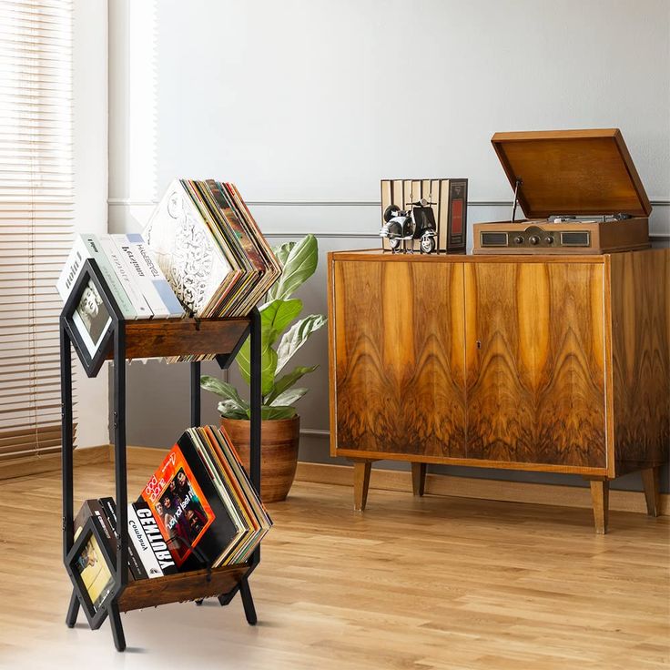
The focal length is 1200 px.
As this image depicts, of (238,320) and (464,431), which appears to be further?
(464,431)

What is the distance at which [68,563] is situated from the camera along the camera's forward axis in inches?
116

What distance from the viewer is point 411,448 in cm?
423

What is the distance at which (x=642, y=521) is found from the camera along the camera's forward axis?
419 cm

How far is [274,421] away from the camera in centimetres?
455

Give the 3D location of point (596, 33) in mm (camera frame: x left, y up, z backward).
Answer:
(-944, 1088, -4324)

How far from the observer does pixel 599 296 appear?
3.87 meters

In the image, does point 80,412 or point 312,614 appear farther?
point 80,412

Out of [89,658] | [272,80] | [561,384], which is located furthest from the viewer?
[272,80]

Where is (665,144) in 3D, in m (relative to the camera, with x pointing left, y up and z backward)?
(-1.17, 0.67, -4.23)

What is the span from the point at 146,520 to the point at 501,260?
1.63 meters

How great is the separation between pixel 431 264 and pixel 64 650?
193 centimetres

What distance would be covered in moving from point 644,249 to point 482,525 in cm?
110

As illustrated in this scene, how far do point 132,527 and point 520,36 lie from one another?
8.19 ft

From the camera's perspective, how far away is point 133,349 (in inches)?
110

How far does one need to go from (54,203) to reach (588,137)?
2485 millimetres

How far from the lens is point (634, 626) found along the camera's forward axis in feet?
9.73

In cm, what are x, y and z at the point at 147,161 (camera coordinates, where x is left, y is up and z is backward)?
(85, 78, -542)

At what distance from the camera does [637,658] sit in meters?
2.72

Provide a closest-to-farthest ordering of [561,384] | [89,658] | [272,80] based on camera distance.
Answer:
[89,658], [561,384], [272,80]

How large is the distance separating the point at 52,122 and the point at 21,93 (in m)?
0.21

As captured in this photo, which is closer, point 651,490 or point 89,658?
point 89,658

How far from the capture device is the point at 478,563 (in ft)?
11.8
